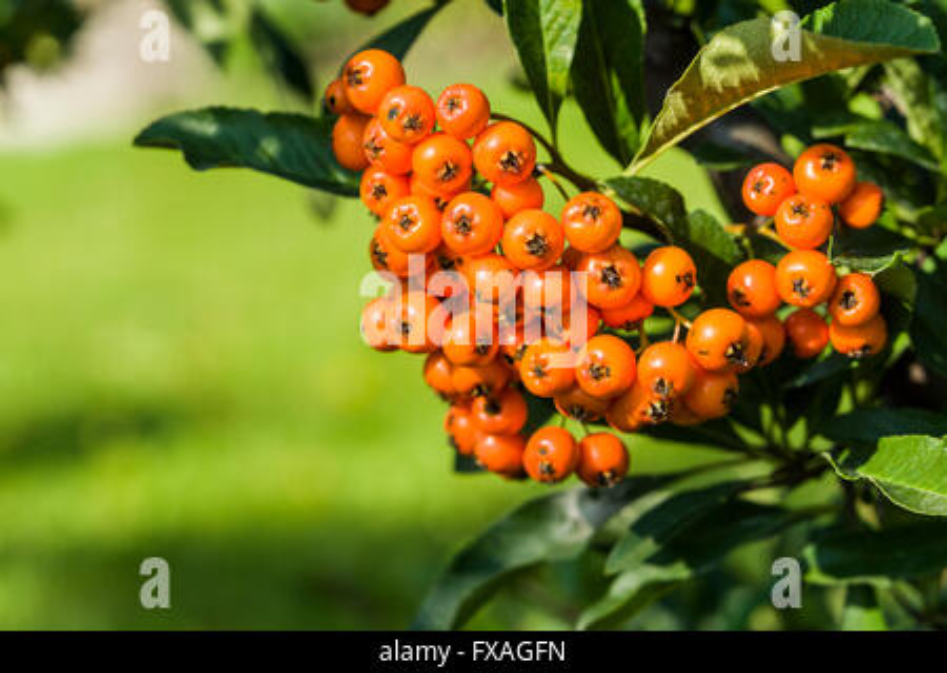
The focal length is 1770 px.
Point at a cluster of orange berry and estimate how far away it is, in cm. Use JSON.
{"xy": [533, 287], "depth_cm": 20.4}
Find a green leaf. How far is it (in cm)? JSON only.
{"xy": [525, 547], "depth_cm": 27.5}
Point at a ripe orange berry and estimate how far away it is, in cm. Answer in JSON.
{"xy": [611, 276], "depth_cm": 20.4}
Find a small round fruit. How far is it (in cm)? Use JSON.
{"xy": [825, 173], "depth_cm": 21.1}
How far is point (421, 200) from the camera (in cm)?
20.7
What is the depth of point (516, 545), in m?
0.276
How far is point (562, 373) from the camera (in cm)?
20.8
